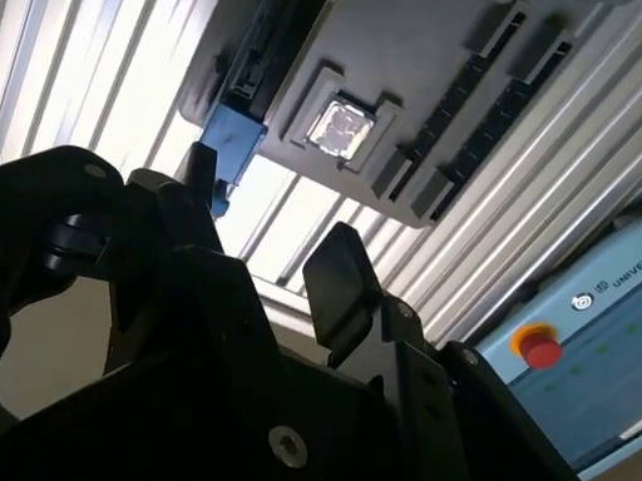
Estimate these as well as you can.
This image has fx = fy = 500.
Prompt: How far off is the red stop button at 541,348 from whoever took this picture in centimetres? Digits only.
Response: 38.9

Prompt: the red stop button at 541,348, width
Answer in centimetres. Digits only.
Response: 2.7

